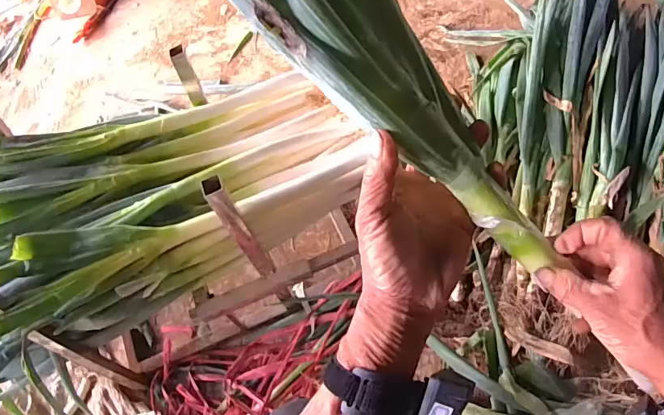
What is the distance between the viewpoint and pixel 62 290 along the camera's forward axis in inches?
22.68

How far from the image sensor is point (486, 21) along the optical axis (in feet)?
4.114

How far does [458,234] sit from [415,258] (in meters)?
0.045

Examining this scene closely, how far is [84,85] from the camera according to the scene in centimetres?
139.6

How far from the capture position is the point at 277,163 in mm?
721

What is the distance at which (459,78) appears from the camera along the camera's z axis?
3.888 ft

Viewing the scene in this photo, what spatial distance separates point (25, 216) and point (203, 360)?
0.442 metres

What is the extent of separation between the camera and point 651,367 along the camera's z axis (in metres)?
0.271

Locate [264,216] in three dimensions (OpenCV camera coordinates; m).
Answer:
(-0.097, 0.013, 0.707)

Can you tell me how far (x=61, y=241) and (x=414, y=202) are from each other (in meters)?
0.495

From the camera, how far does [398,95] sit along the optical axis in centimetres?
32.9

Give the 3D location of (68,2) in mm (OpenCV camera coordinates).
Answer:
(-1029, -726, 1559)

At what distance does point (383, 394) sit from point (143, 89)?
1.247m

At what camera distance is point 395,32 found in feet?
1.144

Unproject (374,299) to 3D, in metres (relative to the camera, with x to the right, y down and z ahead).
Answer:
(0.029, 0.065, 0.343)

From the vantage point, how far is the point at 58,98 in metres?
1.397
